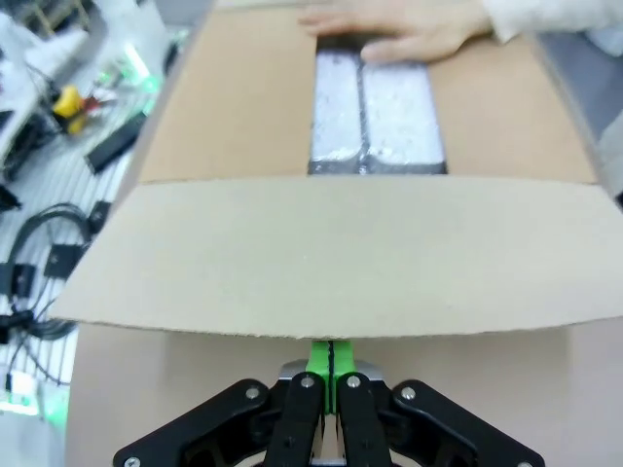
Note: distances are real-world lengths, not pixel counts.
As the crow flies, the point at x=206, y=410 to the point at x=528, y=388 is 28cm.
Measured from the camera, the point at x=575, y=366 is 24cm away.
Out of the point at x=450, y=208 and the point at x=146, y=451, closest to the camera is the point at x=146, y=451.
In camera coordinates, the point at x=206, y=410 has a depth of 9cm.
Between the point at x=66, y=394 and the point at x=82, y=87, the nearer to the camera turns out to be the point at x=66, y=394.
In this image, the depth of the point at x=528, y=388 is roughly 24cm.
